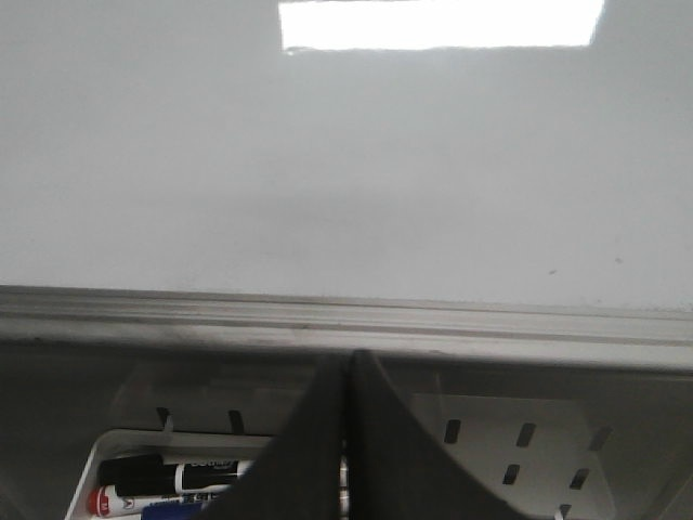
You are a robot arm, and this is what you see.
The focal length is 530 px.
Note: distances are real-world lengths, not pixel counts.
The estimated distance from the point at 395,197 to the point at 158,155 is 3.6 inches.
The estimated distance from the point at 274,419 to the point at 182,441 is 2.1 inches.
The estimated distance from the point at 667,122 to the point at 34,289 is 9.7 inches.
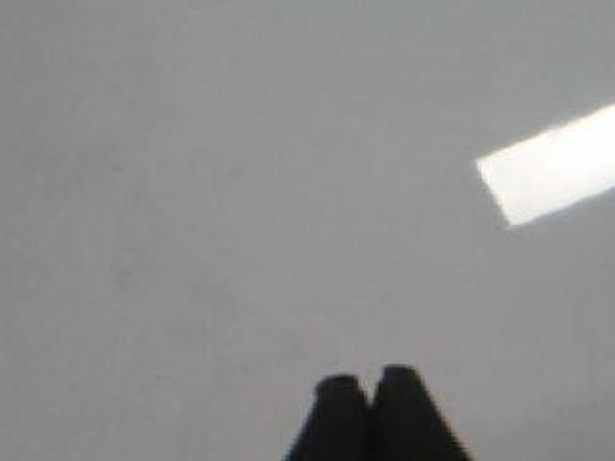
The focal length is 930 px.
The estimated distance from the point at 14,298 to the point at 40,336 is 0.9 inches.
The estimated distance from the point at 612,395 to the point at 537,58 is 4.2 inches.
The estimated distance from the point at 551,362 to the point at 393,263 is 2.3 inches.
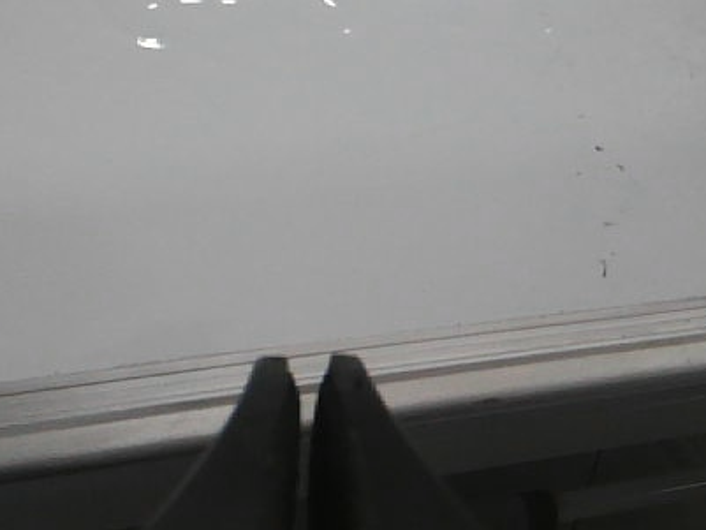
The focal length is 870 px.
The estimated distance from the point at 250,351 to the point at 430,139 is 2.6 inches.
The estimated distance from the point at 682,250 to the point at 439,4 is 3.4 inches.
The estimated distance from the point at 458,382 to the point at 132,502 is 3.0 inches.
